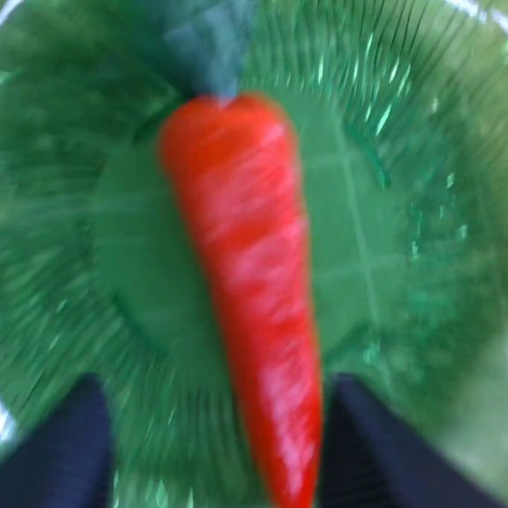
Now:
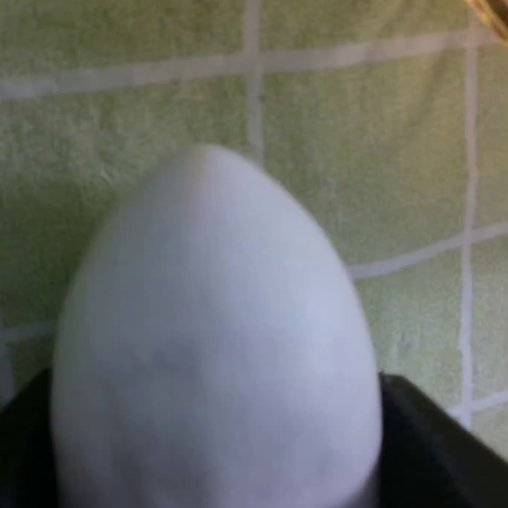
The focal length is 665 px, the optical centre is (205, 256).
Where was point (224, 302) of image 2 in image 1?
out of view
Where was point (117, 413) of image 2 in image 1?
out of view
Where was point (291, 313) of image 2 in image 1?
out of view
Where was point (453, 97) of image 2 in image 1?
out of view
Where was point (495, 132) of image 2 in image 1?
out of view
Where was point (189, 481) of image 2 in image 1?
out of view
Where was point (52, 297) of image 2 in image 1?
out of view
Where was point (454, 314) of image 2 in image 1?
out of view
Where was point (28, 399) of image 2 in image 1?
on the gripper
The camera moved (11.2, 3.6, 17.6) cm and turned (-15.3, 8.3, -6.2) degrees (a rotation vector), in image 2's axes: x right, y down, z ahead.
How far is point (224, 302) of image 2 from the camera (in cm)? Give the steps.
Same point in image 1: out of view, so can't triangulate
Estimated depth: about 8.5 cm
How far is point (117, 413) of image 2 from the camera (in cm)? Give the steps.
Same point in image 1: out of view, so can't triangulate
Estimated depth: about 8.4 cm
